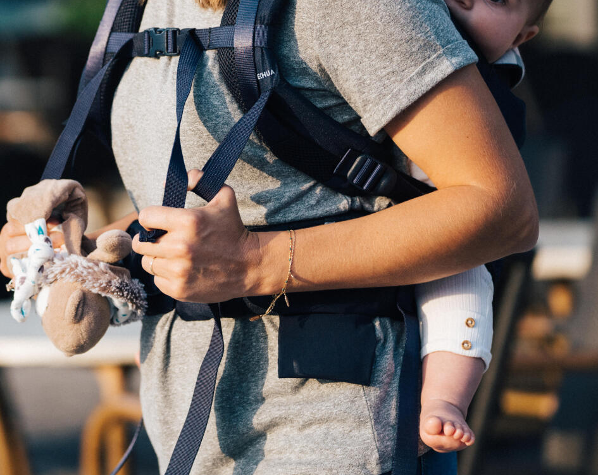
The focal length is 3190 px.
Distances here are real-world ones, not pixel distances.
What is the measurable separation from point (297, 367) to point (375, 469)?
134mm

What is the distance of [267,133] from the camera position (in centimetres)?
331

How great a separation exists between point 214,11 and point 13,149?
21.4 feet

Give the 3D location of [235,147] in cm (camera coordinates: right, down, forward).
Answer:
(-6, -9, 320)

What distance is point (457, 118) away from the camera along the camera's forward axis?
3.21 meters

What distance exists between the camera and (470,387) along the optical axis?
11.1ft

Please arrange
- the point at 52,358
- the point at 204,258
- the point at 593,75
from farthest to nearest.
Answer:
the point at 593,75
the point at 52,358
the point at 204,258

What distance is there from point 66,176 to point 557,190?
755cm

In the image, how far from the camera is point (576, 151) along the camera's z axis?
11.3m

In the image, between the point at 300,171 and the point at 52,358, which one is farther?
the point at 52,358

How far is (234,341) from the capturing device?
11.3 feet

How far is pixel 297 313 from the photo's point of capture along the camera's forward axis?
11.0 ft

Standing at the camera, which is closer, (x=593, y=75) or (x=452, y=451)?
(x=452, y=451)

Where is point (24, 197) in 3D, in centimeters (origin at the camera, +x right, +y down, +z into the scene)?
(-30, -4, 351)

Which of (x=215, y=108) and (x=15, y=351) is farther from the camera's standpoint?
(x=15, y=351)

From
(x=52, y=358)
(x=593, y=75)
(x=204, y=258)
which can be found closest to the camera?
(x=204, y=258)

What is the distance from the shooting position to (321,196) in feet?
11.1

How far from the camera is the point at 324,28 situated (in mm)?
3252

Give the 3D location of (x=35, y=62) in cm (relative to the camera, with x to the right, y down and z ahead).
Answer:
(-182, -121, 2200)

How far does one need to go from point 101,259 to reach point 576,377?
367cm

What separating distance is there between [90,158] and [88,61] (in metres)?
10.3

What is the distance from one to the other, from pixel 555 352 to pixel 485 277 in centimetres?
384

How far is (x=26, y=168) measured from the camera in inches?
382
